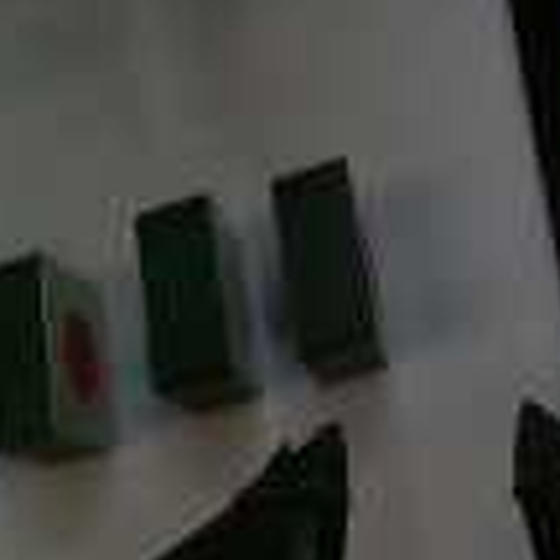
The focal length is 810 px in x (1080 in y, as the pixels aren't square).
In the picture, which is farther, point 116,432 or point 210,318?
point 116,432

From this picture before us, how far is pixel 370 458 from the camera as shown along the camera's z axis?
0.227 metres

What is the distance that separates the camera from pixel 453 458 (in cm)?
22.2

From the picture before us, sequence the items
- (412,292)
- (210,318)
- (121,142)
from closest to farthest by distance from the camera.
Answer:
1. (210,318)
2. (412,292)
3. (121,142)

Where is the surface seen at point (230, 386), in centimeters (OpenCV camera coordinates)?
(-1.3, 2.1, 21.9)

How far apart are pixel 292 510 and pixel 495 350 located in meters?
0.132

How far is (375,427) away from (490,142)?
0.072 metres

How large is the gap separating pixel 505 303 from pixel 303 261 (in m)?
0.063

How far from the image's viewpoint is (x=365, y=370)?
226 mm

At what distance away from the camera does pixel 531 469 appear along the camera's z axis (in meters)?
0.129

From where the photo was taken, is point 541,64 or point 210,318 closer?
point 210,318

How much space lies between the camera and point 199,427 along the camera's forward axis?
238 mm

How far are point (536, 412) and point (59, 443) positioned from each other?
0.436 feet

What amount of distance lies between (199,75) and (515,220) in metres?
0.102

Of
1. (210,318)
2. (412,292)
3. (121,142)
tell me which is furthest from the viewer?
(121,142)

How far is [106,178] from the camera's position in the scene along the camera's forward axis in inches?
10.19

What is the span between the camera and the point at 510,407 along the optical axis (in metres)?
0.222

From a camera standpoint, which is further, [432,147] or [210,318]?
[432,147]

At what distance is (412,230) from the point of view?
9.31 inches

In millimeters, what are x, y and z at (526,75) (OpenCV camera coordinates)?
(74, -46, 239)

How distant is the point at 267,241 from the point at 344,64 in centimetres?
4.7

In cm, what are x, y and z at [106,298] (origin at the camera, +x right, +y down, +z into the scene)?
(-5.1, 0.5, 25.2)

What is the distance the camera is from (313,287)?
0.202m
